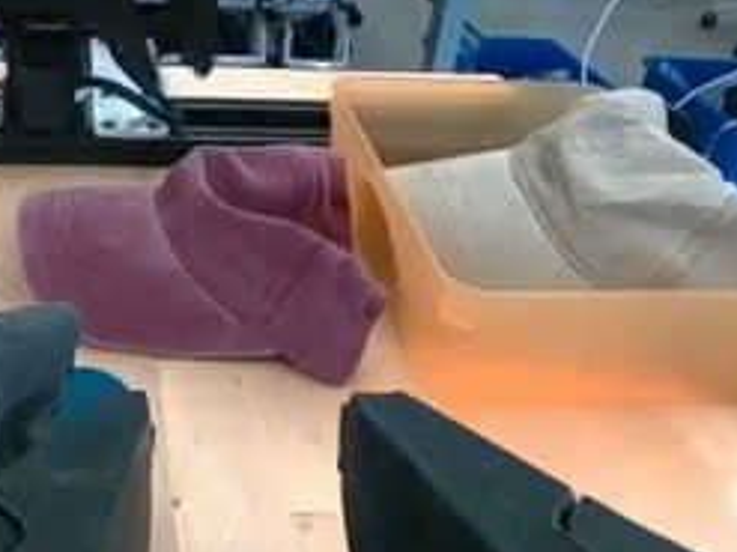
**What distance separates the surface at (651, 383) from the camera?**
Depth: 48.9cm.

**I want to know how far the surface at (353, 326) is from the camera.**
It's 46.0cm away.

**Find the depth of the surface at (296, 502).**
Maybe 39.8cm.

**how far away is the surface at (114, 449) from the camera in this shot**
The camera is 8.2cm from the surface at (114, 449).

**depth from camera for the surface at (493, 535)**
It's about 7.1cm away.

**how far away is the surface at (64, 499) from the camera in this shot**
7.1cm or so.

